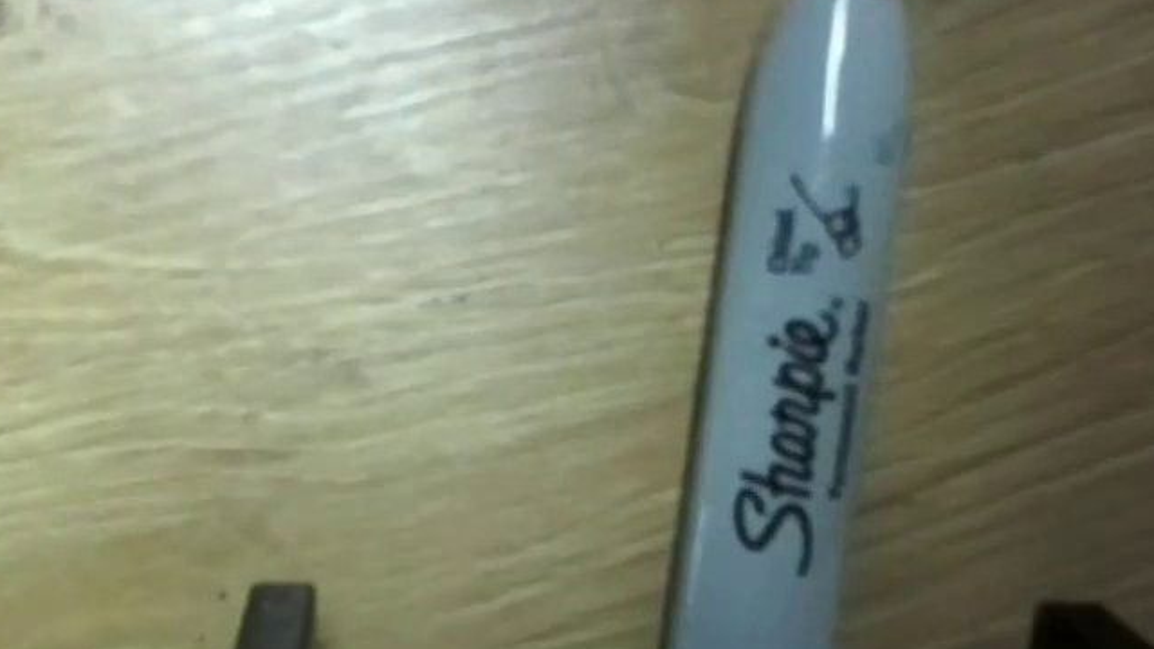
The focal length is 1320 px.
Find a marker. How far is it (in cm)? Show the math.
Position in the image: (787, 406)
Endpoints: (689, 448), (853, 469)
Size in pixels = √((853 - 689)² + (469 - 448)²) = 165 px
Actual size ≈ 2.0 cm
Depth = focal length · actual size / size in pixels = 1320 · 2.0 / 165 = 16.0 cm
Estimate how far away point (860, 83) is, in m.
0.16
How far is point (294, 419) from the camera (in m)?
0.17
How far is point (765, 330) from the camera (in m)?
0.16
